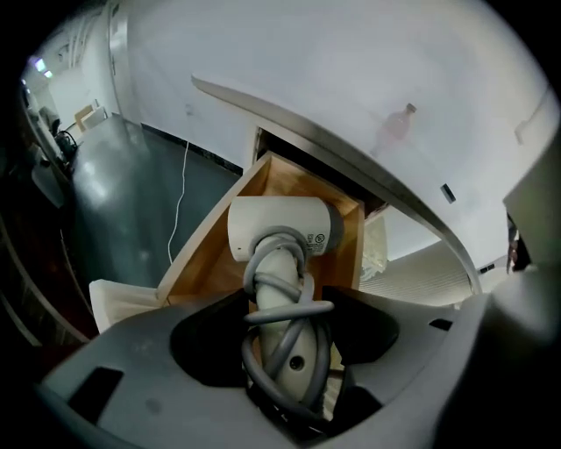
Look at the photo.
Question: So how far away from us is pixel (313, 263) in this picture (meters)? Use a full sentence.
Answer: From the lens, pixel (313, 263) is about 0.266 meters away.

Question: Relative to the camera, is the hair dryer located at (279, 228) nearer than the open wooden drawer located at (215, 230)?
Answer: yep

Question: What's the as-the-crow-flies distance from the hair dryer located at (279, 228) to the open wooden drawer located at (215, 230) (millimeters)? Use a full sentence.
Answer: The distance of the hair dryer located at (279, 228) from the open wooden drawer located at (215, 230) is about 97 millimeters.

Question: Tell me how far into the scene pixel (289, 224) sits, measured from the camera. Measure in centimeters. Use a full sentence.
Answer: Seen from the camera, pixel (289, 224) lies at a depth of 11.8 centimeters.

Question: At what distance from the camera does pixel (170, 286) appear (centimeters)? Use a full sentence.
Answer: Pixel (170, 286) is at a depth of 10.3 centimeters.

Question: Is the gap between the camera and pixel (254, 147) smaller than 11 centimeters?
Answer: nope

